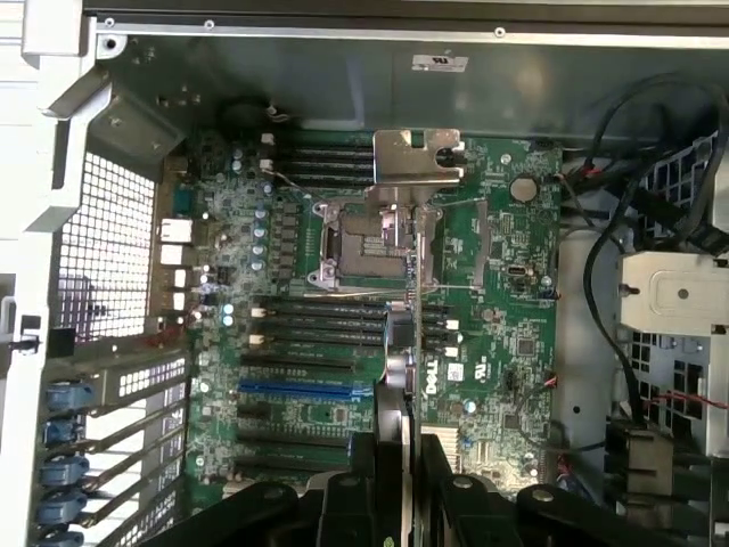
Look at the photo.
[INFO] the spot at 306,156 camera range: 358 millimetres
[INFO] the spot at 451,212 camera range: 354 millimetres
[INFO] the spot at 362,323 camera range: 352 millimetres
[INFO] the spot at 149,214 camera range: 324 millimetres
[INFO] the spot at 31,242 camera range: 214 millimetres
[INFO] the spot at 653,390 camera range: 312 millimetres
